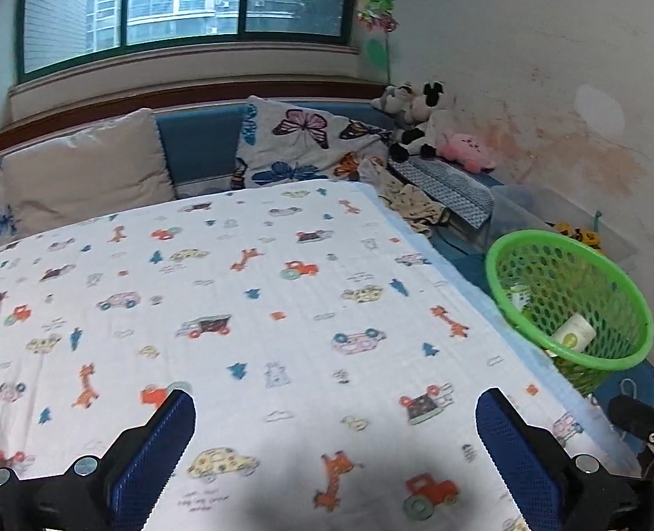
1. Is the spot at pixel x=313, y=511 less than 10 cm out from the lens?
no
2. Is the spot at pixel x=384, y=157 less than 300 cm out from the lens?
yes
3. Is the spot at pixel x=258, y=431 less than 34 cm out from the lens?
yes
4. Is the spot at pixel x=228, y=130 less than 70 cm out from the lens?
no
5. Is the spot at pixel x=510, y=119 less than 200 cm out from the lens?
yes
